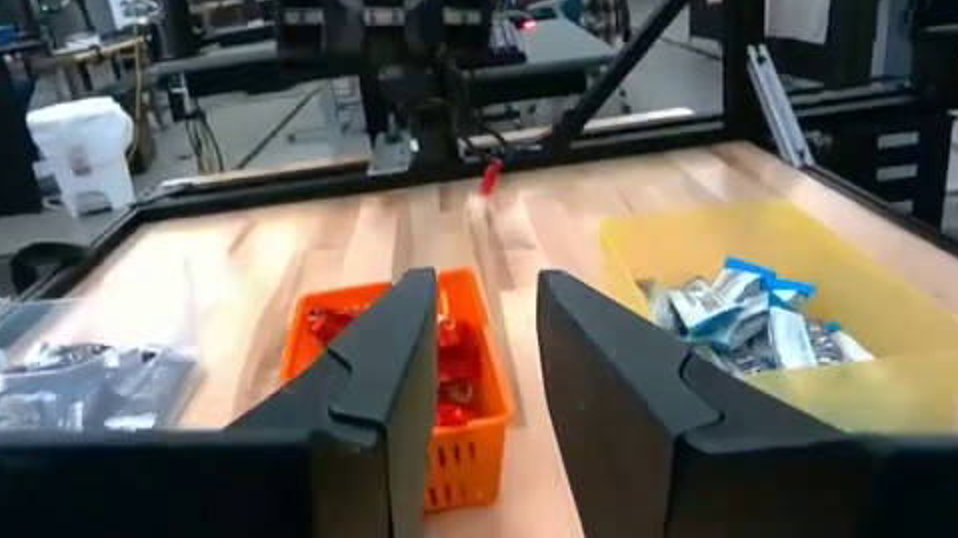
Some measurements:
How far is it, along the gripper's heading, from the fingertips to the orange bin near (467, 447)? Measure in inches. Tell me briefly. I'd say 5.2 in.
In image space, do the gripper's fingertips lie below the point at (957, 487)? No.
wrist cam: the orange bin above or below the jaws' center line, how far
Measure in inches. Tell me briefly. 5.9 in down relative to the gripper axis.
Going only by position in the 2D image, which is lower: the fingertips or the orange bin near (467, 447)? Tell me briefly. In the 2D image, the orange bin near (467, 447) appears lower than the fingertips.
